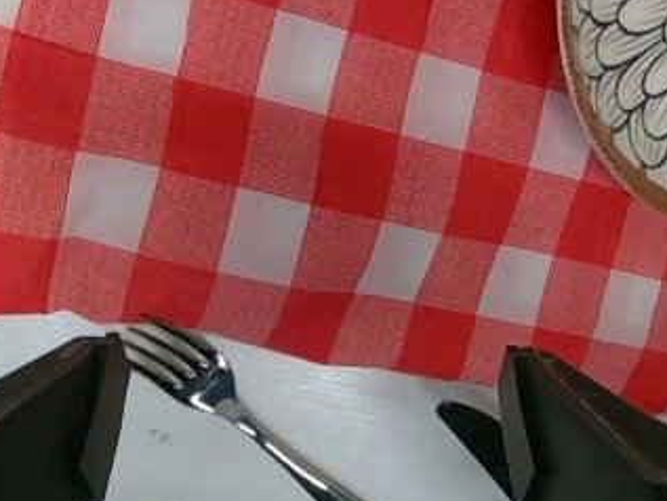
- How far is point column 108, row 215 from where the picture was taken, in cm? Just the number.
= 28.4
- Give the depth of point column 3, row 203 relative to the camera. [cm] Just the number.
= 27.1
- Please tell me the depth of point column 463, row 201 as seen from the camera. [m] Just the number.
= 0.322
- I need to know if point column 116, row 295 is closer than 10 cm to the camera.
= No
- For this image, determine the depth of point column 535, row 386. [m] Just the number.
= 0.133
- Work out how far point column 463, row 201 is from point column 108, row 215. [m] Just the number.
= 0.133
